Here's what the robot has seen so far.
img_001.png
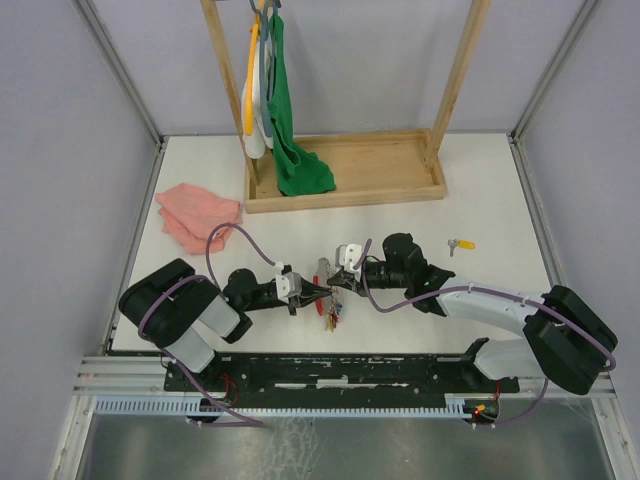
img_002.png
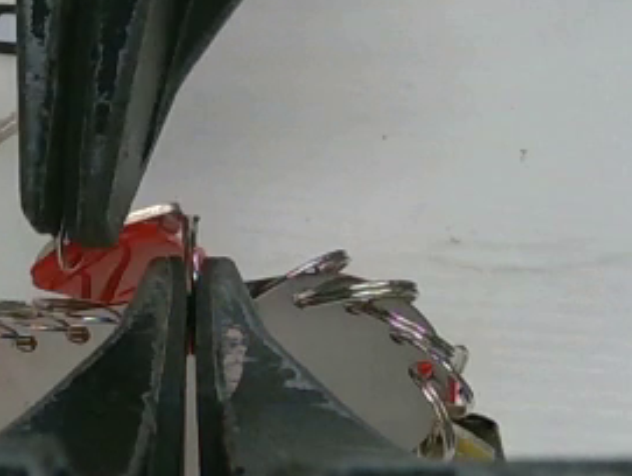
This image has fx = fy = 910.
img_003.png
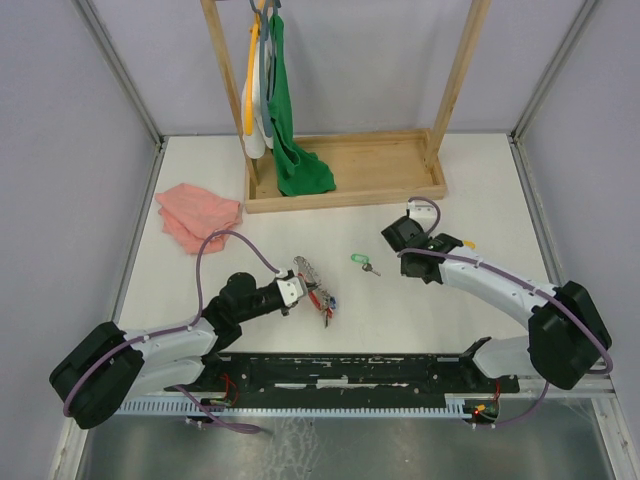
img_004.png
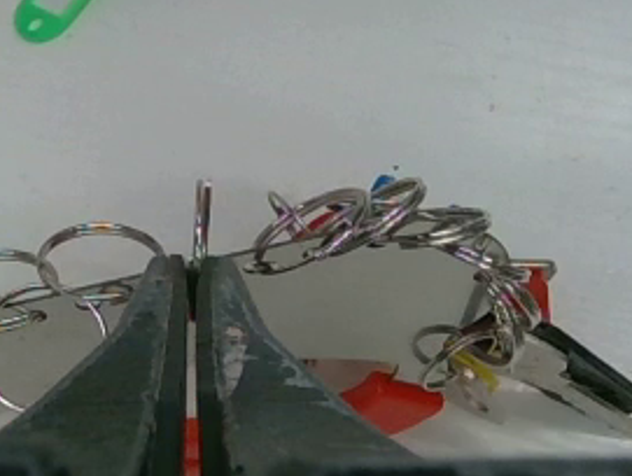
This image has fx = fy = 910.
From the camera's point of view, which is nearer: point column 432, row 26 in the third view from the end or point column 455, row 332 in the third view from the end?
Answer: Depth-wise, of point column 432, row 26 in the third view from the end and point column 455, row 332 in the third view from the end, the nearer is point column 455, row 332 in the third view from the end.
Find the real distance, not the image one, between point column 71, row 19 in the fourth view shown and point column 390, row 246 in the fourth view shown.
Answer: The distance separating point column 71, row 19 in the fourth view shown and point column 390, row 246 in the fourth view shown is roughly 17 centimetres.
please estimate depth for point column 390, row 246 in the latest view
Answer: The estimated depth of point column 390, row 246 in the latest view from the camera is 16 centimetres.
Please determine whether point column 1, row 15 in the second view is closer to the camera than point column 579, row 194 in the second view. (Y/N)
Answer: N
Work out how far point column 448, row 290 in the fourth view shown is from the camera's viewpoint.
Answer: In camera coordinates, point column 448, row 290 in the fourth view shown has a depth of 17 centimetres.
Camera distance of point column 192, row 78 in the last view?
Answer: Seen from the camera, point column 192, row 78 in the last view lies at a depth of 27 centimetres.
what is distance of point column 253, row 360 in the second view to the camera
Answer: Point column 253, row 360 in the second view lies at roughly 10 centimetres from the camera.
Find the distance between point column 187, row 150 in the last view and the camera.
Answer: The distance between the lens and point column 187, row 150 in the last view is 26 centimetres.
